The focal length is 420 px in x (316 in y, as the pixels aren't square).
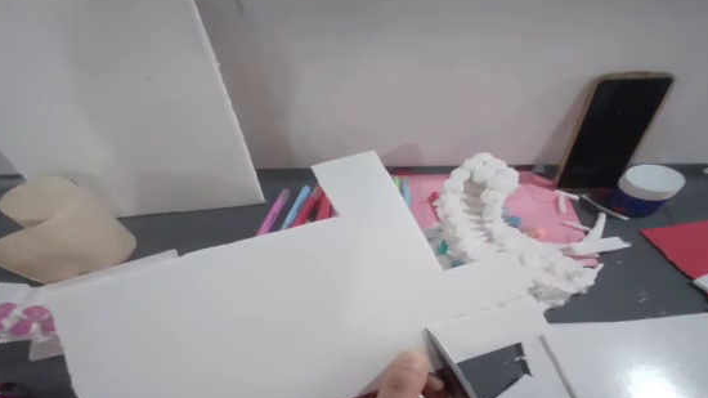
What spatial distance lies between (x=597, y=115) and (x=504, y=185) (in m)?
0.20

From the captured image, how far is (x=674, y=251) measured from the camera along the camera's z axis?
0.48m

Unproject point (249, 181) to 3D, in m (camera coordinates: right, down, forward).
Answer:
(-0.135, -0.026, 0.558)

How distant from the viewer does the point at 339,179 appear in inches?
10.20

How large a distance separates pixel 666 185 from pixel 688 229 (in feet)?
0.24

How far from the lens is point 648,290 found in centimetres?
42.9

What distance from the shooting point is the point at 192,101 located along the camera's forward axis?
504 mm

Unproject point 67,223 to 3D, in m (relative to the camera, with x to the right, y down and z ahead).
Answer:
(-0.300, 0.035, 0.432)

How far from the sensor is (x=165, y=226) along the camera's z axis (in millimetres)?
616

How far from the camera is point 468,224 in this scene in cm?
39.9

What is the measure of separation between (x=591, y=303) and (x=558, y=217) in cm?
15.8

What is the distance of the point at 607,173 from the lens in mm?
563

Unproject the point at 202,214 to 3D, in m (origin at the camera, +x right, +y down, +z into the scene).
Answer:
(-0.225, 0.033, 0.624)

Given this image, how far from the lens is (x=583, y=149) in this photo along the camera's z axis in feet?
1.79

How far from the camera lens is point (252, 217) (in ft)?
2.12
